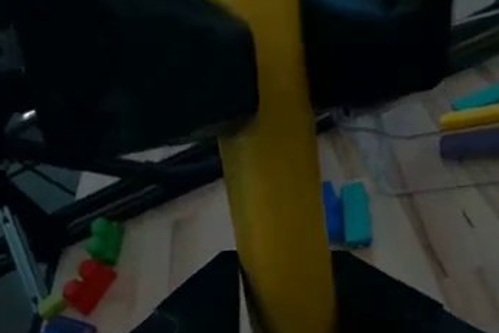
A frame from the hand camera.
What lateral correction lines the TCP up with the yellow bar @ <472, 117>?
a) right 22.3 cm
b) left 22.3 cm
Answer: a
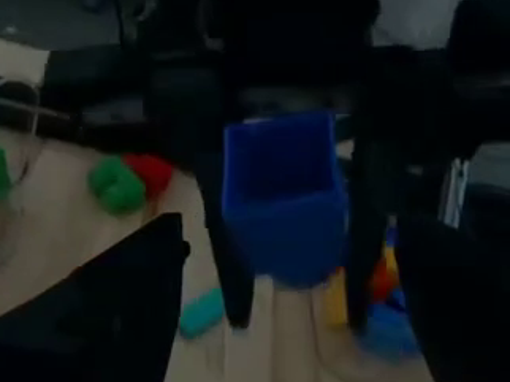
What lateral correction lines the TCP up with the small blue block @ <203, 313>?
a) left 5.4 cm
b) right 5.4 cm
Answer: a
